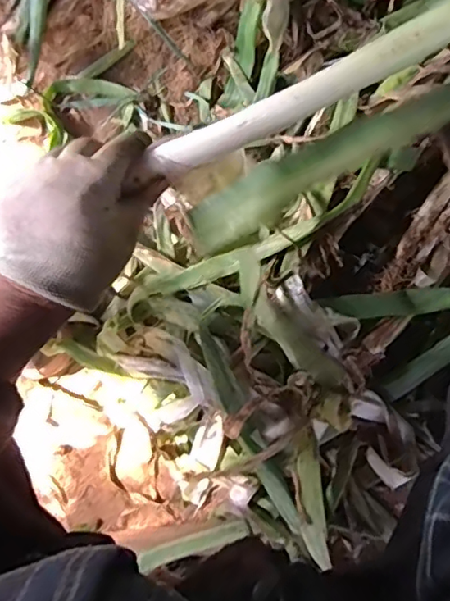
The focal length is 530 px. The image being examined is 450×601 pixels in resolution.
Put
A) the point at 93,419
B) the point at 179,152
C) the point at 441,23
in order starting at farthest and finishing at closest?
the point at 93,419 → the point at 179,152 → the point at 441,23

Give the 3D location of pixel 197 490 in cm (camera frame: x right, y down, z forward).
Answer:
(-3.2, 24.5, 76.2)

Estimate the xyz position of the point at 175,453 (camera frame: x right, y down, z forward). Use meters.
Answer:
(-0.063, 0.202, 0.777)

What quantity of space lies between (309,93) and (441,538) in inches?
10.55

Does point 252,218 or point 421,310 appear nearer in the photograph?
point 252,218

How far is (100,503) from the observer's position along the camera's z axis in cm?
80.3

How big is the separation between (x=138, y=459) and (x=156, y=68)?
599 millimetres

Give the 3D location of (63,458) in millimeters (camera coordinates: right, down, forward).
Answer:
(-218, 212, 814)

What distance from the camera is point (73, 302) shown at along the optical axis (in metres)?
0.367

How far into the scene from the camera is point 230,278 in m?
0.739

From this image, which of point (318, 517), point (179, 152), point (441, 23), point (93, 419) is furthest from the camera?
point (93, 419)

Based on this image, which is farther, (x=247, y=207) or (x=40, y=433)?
(x=40, y=433)

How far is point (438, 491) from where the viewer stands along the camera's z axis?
12.17 inches

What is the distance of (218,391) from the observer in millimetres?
725

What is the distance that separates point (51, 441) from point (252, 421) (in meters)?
0.290

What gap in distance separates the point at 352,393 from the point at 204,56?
21.87 inches

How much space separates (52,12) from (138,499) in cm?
70.5

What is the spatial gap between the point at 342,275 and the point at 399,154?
0.622ft

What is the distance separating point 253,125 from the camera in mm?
340

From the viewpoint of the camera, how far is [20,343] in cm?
37.3

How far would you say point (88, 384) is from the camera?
2.690ft

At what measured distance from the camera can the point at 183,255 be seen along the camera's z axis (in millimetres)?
788

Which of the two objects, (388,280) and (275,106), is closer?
(275,106)
